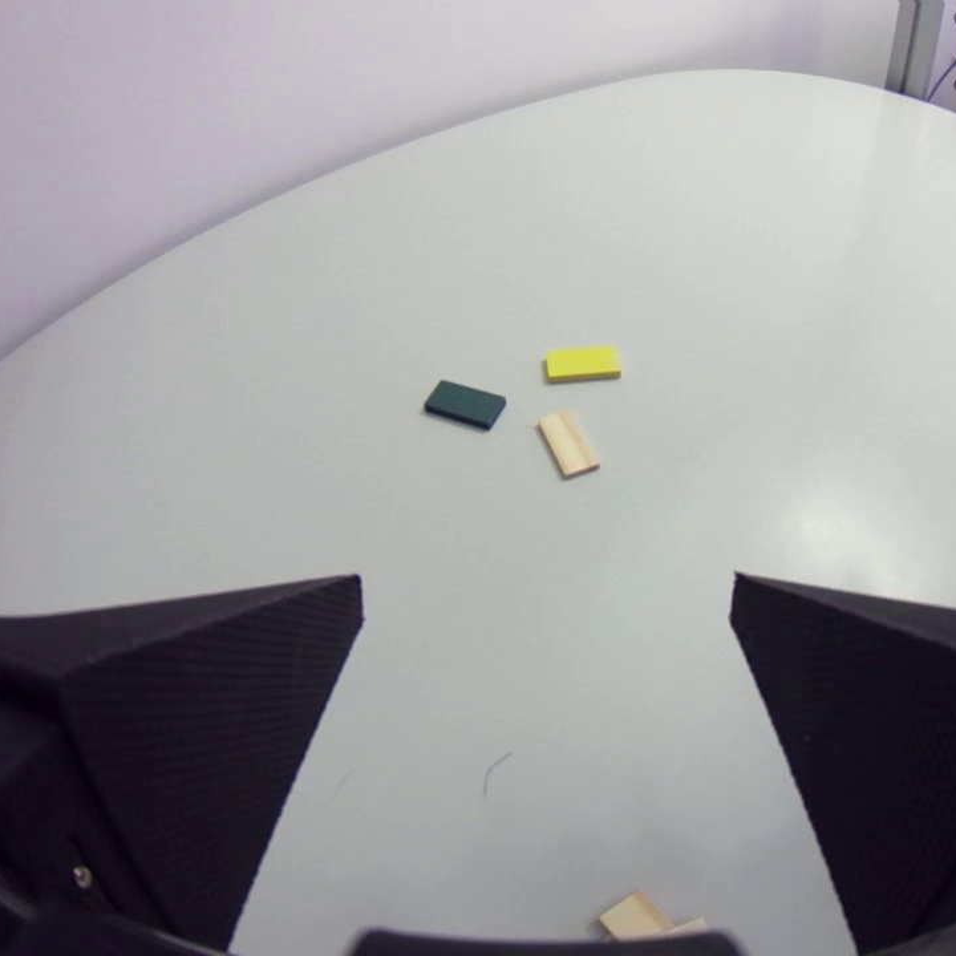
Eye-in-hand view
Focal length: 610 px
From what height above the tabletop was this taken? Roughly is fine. 25 centimeters
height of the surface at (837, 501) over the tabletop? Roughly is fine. 0 centimeters
